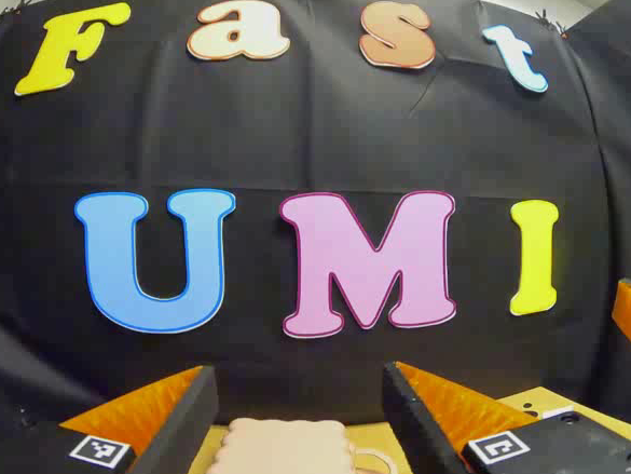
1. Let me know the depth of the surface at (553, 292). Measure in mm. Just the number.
734
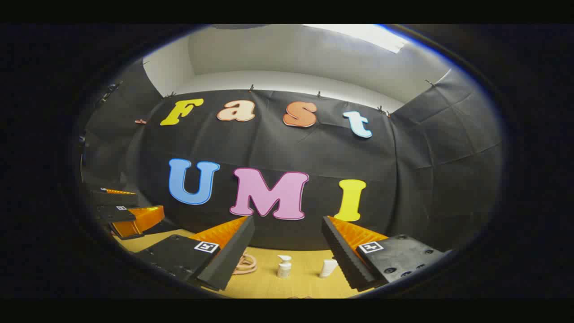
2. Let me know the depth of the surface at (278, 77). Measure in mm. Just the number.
915
